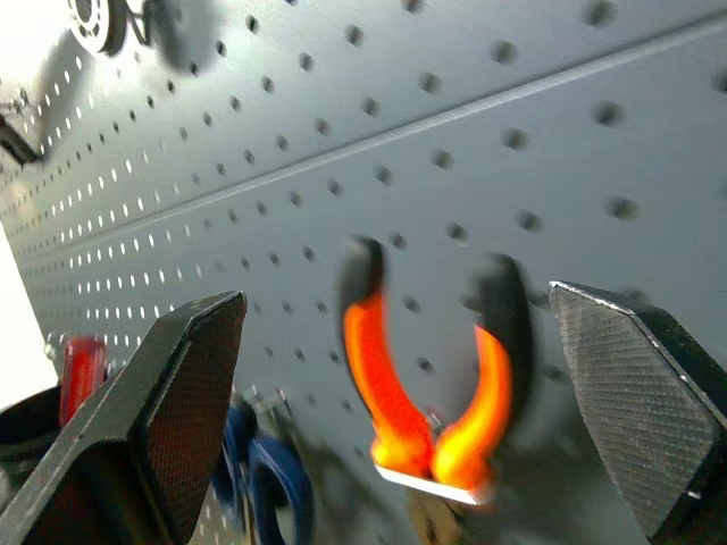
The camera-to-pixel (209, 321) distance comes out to 0.080 metres.
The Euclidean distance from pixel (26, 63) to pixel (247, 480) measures 0.363 metres.
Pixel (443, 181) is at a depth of 0.153 metres.
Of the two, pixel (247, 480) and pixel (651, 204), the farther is pixel (247, 480).
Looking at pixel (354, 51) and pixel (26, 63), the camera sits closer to pixel (354, 51).
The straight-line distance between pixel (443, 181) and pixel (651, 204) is 0.061 metres.
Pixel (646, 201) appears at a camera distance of 0.119 metres.
